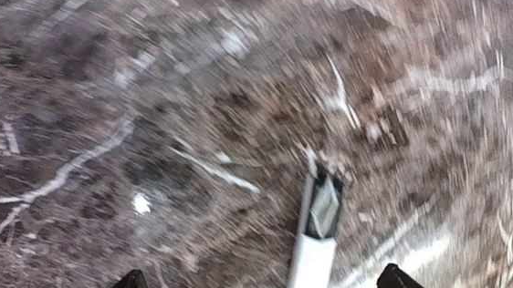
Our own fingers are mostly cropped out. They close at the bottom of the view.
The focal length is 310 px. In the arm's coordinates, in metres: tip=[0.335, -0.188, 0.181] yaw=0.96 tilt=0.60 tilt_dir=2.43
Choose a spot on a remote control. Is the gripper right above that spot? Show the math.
Remote control: at (311, 272)
Where the gripper would land: (248, 219)
Gap right in the image ≈ 0.050 m
Gap up in the image ≈ -0.044 m
Image right, in the arm's axes = (cos(yaw), sin(yaw)) = (cos(0.96), sin(0.96)) = (0.574, 0.819)
Image up, in the arm's axes = (-sin(yaw), cos(yaw)) = (-0.819, 0.574)
Move = gap right · image right + gap up · image up = 0.050 · (0.574, 0.819) + (-0.044) · (-0.819, 0.574) = (0.065, 0.016) m
Goal = tip + move = (0.335, -0.188) + (0.065, 0.016) = (0.400, -0.172) m
Length of the move = √(0.065² + 0.016²) = 0.067 m
Lined up (within 0.02 m)? 0.067 ≥ 0.02, so no
